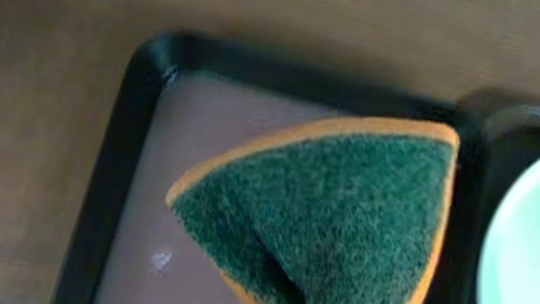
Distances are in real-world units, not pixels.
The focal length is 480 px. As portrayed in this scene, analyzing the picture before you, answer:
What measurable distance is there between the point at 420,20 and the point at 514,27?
2.55 inches

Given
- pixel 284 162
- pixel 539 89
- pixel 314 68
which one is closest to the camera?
pixel 284 162

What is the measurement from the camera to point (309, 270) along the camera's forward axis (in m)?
0.09

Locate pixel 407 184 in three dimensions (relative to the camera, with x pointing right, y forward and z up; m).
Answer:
(0.025, 0.084, -0.006)

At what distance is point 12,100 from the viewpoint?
0.29 meters

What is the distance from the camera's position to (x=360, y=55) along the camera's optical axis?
11.72 inches

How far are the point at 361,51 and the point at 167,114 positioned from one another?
12.2cm

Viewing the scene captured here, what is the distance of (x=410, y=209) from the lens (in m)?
0.08

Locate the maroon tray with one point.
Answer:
[138,224]

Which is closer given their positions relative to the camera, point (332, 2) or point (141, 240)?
point (141, 240)

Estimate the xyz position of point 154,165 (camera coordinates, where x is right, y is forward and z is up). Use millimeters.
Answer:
(-62, 276, -8)

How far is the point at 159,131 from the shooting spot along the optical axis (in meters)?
0.28

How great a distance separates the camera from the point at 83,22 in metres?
0.30

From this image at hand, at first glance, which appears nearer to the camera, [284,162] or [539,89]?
[284,162]

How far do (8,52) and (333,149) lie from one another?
0.872 ft

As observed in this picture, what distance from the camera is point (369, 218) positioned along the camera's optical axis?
8.4cm

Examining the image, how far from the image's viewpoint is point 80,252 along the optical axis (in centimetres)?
24.2

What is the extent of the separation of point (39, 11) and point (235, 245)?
26.3 cm
